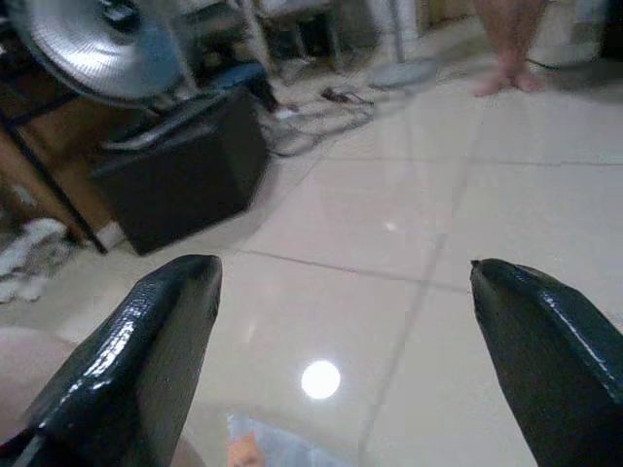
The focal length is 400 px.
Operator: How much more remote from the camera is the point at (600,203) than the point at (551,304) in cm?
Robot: 80.6 centimetres.
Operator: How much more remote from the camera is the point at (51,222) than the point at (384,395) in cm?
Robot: 55.5 centimetres.
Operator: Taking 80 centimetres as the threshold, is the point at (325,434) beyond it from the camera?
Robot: No.
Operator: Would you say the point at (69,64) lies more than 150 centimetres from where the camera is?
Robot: No.
